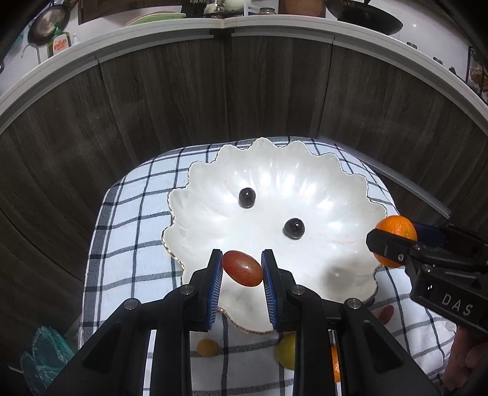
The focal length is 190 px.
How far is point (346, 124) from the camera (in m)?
0.462
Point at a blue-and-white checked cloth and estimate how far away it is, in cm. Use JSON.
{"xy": [129, 263], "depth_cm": 22.8}
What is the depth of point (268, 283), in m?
0.092
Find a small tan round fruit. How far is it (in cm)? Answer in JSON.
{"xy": [207, 348], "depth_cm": 15.3}
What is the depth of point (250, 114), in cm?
65.3
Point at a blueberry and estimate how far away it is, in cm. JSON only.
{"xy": [293, 228], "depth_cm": 23.9}
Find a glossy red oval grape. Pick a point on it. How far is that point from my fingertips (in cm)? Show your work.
Where the fingertips would meet: pixel (240, 256), depth: about 13.1 cm
Glossy red oval grape: pixel (239, 266), depth: about 11.1 cm
Ahead = object depth - fingertip depth = 11.1 - 13.1 = -2.0 cm
Right of the fingertips: about 0.0 cm
Down from the fingertips: about 0.1 cm
Distance = sqrt(ahead^2 + right^2 + down^2) = sqrt((-2.0)^2 + 0.0^2 + 0.1^2) = 2.0 cm
